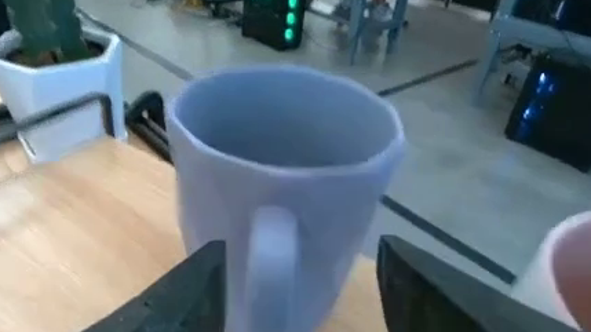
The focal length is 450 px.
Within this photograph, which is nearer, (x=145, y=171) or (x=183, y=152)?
(x=183, y=152)

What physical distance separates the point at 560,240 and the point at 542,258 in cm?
1.5

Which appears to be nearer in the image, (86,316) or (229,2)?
(86,316)

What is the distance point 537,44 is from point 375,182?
313.9cm

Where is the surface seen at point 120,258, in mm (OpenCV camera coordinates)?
(-91, 48, 222)

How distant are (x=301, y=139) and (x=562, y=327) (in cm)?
14.6

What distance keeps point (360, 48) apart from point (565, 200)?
7.100 ft

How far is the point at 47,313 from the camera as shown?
0.616 ft

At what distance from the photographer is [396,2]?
4.169 meters

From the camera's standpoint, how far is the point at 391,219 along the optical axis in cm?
208.5

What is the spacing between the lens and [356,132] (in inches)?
7.28

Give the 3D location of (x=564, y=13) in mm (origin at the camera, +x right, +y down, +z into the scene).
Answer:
(1548, -882, 2766)

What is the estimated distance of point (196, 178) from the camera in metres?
0.145

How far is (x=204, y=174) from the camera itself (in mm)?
141

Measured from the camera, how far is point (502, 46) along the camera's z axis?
3.113 m

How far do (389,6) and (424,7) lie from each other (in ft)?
4.272

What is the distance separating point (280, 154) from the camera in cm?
20.8

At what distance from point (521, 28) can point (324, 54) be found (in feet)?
4.977

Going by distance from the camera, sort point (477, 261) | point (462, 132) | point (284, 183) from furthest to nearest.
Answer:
point (462, 132)
point (477, 261)
point (284, 183)

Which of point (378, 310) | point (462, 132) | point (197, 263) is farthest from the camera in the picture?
point (462, 132)

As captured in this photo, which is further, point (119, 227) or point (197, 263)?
point (119, 227)

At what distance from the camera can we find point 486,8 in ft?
15.971

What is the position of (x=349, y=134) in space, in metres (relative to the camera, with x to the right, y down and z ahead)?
(0.022, -0.013, 0.188)
